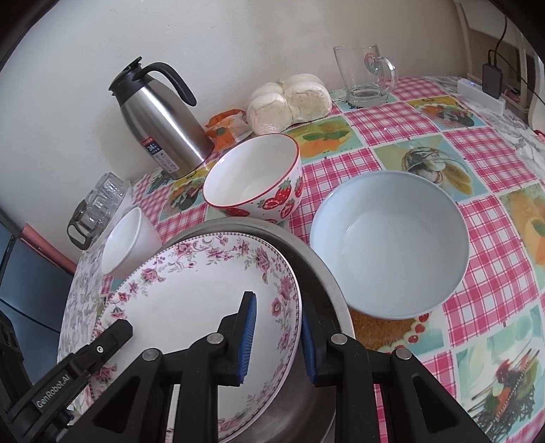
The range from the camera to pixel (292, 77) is 339 millimeters.
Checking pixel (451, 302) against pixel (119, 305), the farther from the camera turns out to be pixel (119, 305).
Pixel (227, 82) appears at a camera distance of 433 millimeters.
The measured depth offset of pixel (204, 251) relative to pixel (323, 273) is 68 millimeters.
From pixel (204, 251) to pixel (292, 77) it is 349 millimeters.
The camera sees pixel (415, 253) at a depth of 135 millimeters.
